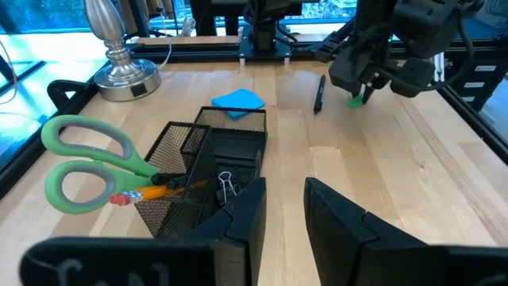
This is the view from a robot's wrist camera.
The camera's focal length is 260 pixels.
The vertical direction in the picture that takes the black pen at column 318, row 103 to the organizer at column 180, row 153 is down.
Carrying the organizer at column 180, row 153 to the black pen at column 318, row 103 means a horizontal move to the right in the frame.
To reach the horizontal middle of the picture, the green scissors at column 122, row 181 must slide right.
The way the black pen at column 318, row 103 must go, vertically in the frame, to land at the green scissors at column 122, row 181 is down.
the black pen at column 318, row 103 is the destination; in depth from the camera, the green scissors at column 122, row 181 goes farther
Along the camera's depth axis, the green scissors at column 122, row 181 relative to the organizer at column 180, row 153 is closer.
